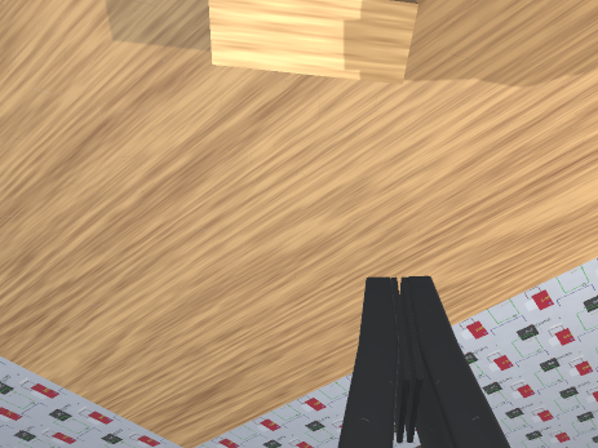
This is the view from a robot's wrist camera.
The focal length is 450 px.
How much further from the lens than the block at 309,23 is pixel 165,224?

154 mm

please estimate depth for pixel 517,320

1482 mm

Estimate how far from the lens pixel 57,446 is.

1970 mm

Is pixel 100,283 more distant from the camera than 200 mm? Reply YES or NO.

YES

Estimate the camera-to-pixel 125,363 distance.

522 mm

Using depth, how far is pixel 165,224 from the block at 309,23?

225 mm

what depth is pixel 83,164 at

377 mm

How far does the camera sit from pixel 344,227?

406 mm

